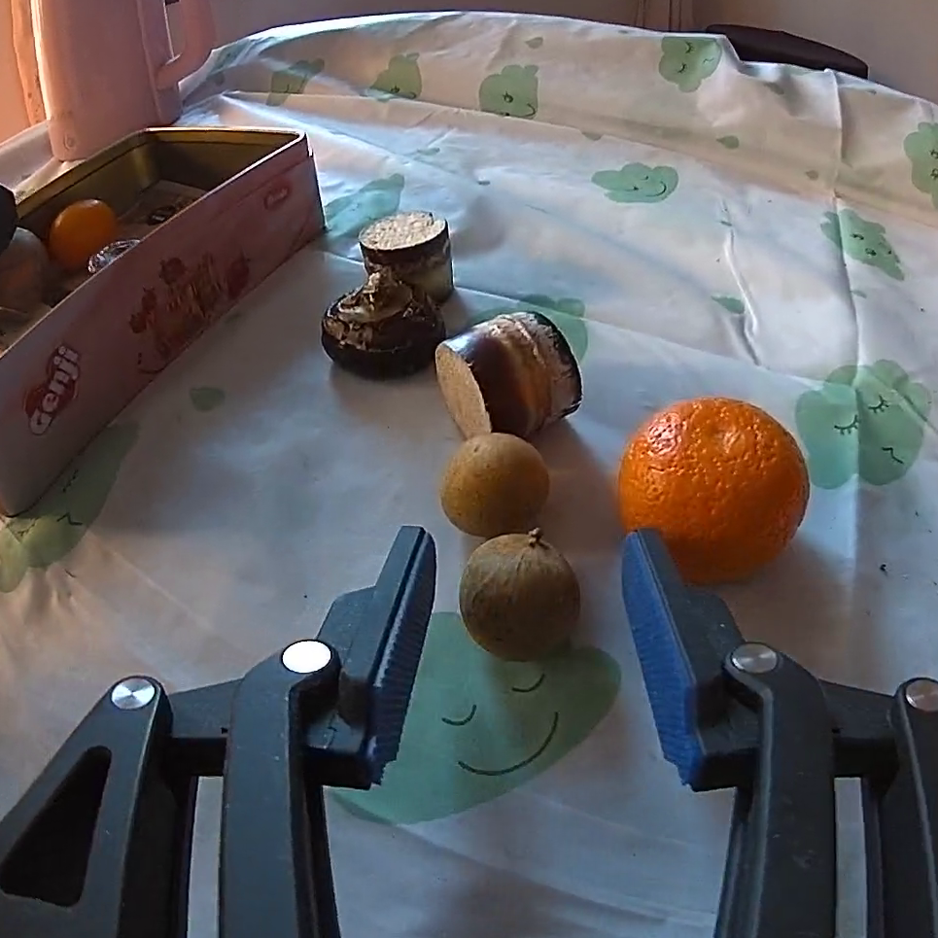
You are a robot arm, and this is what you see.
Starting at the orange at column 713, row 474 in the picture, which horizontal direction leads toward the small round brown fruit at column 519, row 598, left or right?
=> Left
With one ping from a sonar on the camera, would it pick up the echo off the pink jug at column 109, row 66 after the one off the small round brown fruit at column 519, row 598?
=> Yes
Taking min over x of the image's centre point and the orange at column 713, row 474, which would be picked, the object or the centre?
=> The centre
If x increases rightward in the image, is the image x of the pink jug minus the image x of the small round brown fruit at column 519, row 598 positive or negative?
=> Negative
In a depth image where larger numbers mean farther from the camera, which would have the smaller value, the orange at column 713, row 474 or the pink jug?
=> The orange
